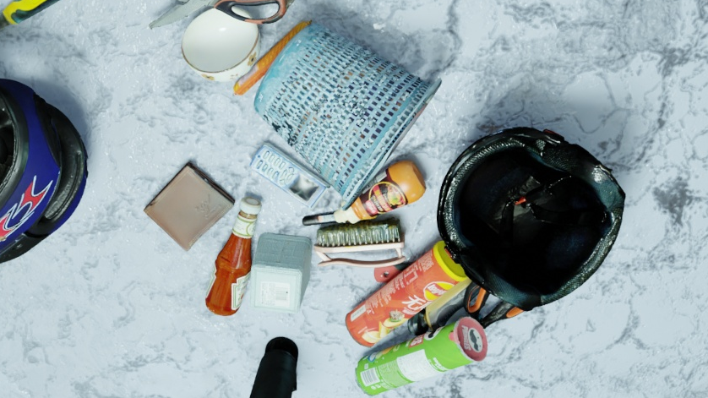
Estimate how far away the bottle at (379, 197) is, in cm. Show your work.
Edge pixels: (337, 222), (411, 160)
Actual span across the line of sight: about 14.8 cm
Span in the image = sqrt((411 - 337)^2 + (222 - 160)^2) = 97 px
Focal length: about 780 px
Depth = focal length * actual span / span in the image = 780 * 14.8 / 97 = 119.0 cm
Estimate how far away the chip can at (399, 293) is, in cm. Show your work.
Edge pixels: (349, 334), (453, 260)
Actual span across the line of sight: about 20.3 cm
Span in the image = sqrt((453 - 349)^2 + (334 - 260)^2) = 128 px
Depth = focal length * actual span / span in the image = 780 * 20.3 / 128 = 123.7 cm
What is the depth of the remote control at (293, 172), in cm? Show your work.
Edge pixels: (255, 152), (321, 196)
Actual span across the line of sight: about 12.3 cm
Span in the image = sqrt((321 - 255)^2 + (196 - 152)^2) = 79 px
Depth = focal length * actual span / span in the image = 780 * 12.3 / 79 = 121.4 cm
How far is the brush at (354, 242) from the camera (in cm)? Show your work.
Edge pixels: (313, 250), (404, 239)
Actual span across the line of sight: about 14.4 cm
Span in the image = sqrt((404 - 313)^2 + (250 - 239)^2) = 92 px
Depth = focal length * actual span / span in the image = 780 * 14.4 / 92 = 122.1 cm
